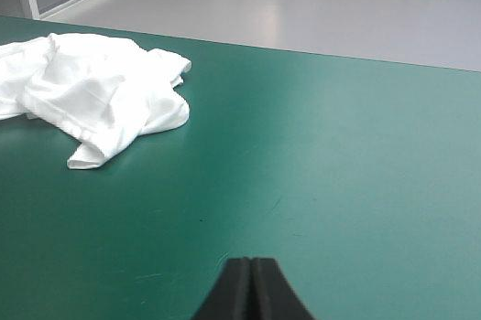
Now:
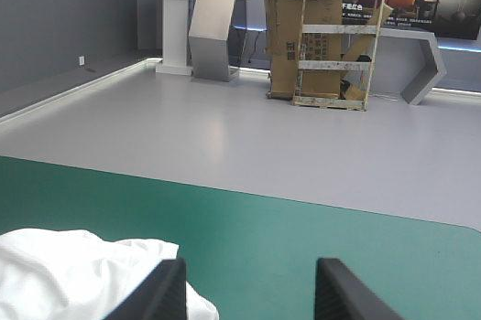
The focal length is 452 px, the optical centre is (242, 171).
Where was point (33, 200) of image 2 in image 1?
hidden
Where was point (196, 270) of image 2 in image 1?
[259, 124]
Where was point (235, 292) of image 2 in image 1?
[300, 143]
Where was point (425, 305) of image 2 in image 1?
out of view
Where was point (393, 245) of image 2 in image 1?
[474, 101]
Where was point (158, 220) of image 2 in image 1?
[217, 80]
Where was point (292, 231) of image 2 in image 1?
[360, 89]
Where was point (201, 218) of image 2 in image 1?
[261, 78]
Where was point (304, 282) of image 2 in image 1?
[374, 134]
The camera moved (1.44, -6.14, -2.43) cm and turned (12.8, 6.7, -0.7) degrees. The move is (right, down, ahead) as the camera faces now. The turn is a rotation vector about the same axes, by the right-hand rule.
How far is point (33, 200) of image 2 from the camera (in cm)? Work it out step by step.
Same point in image 1: hidden, so can't triangulate
Depth by eye ≈ 72.9 cm
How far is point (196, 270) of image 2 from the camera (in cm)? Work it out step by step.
Same point in image 1: (259, 124)
Lens distortion: small
Without the rotation = (259, 124) rotated by (-12.8, -6.7, 0.7) degrees = (206, 225)
Parallax in y = 225 − 270 = -45 px
Pixels from centre = 225 − 171 = 54 px
Depth = (focal length × move down − pixels from centre × move ahead) ÷ parallax = (452 × (-6.14) − 54 × (-2.43)) ÷ (-45) = (-2775.28 − (-131.22)) ÷ (-45) = -2644.06 ÷ (-45) = 58.8 cm
